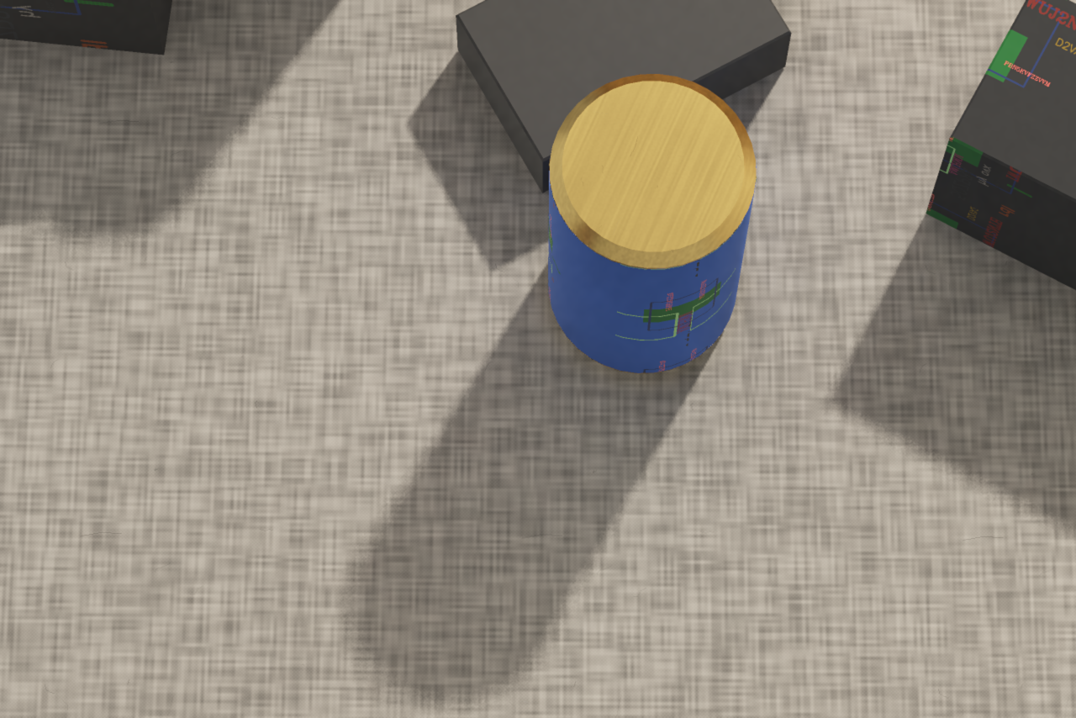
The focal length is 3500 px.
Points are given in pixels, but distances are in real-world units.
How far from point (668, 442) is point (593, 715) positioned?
100 millimetres

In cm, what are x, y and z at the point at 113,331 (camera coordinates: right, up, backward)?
(-14.9, 1.0, -122.3)

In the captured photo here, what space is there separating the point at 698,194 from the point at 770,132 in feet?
0.470

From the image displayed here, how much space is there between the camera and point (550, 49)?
1.219 meters

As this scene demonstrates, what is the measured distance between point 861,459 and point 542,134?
15.7 cm

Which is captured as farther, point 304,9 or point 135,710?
point 304,9

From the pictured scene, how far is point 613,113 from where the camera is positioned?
1.117m

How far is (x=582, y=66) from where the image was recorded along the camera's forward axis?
1217 mm

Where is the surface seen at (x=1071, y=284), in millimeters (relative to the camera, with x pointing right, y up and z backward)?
(187, 26, -1224)

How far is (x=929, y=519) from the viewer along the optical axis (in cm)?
120.3

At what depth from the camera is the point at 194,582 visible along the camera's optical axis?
1197 mm

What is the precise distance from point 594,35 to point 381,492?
0.176m

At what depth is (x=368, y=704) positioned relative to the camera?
46.61 inches

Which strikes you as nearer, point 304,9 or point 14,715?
point 14,715

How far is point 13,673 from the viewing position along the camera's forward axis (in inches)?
46.74

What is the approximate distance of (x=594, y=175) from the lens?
111.1 centimetres
